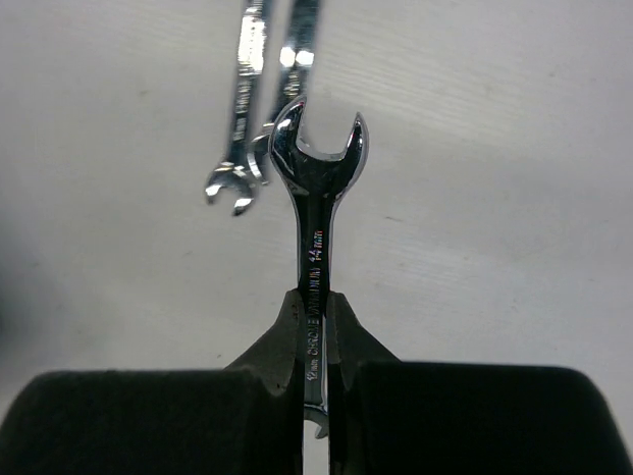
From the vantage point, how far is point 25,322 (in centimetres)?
27.0

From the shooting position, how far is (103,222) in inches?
9.70

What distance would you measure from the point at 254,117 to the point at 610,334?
0.266 metres

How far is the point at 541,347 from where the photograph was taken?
264 mm

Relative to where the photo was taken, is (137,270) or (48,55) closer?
(48,55)

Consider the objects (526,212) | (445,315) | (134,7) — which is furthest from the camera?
(445,315)

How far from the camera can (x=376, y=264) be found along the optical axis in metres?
0.250

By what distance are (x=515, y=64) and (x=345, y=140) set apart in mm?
99

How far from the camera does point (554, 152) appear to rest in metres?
0.225

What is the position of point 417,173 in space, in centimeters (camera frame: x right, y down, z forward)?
(5.8, -3.7, 23.2)

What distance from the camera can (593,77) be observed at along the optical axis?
21.3cm

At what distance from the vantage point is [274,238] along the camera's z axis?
0.808ft

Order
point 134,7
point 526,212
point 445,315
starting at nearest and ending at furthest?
1. point 134,7
2. point 526,212
3. point 445,315

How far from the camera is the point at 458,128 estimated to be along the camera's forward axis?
0.732 ft

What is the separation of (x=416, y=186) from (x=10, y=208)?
24.7 cm

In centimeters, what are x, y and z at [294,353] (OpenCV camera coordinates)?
(-0.5, 2.5, 8.8)

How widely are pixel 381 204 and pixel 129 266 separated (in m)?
0.163

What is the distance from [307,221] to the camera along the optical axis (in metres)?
0.128

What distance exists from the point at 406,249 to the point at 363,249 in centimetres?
2.6

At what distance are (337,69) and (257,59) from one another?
0.044m

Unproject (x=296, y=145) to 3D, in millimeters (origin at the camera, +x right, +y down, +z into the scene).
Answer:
(-6, -28, 122)

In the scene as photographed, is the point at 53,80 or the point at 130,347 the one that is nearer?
the point at 53,80

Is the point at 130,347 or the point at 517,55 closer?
the point at 517,55
